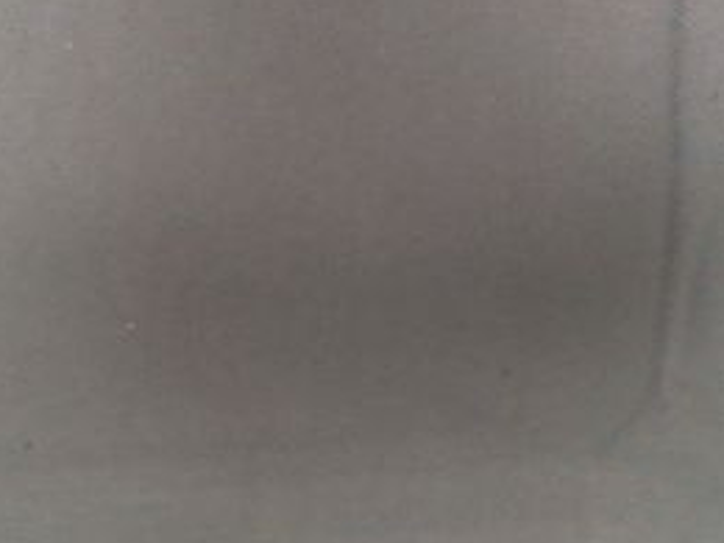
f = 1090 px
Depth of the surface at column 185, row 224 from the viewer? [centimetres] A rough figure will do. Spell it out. twenty centimetres
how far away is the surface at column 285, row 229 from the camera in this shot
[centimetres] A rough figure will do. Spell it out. twenty centimetres
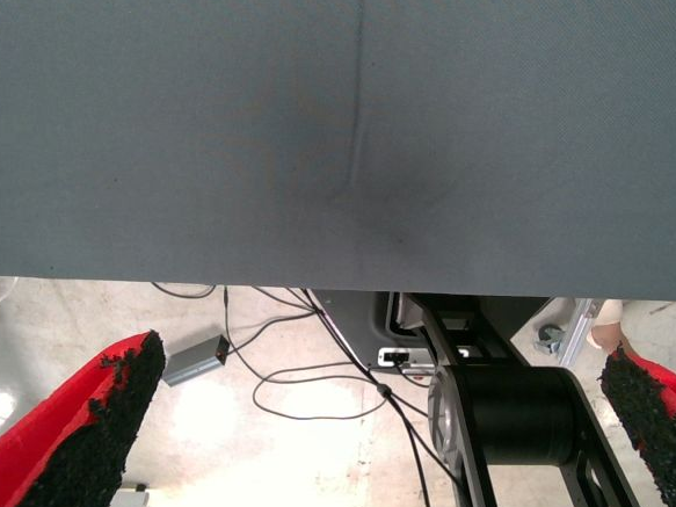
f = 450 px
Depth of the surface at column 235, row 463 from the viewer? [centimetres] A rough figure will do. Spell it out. one hundred eighty-six centimetres
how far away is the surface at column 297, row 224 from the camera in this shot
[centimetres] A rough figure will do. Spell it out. twenty-six centimetres
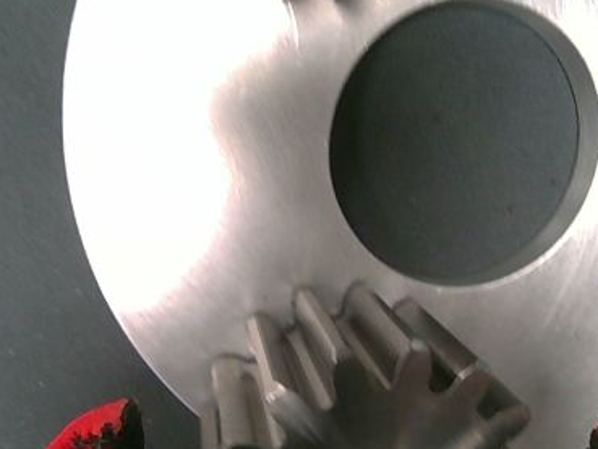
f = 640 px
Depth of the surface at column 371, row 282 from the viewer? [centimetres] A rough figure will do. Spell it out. eleven centimetres
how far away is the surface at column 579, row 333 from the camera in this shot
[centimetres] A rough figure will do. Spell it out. twelve centimetres
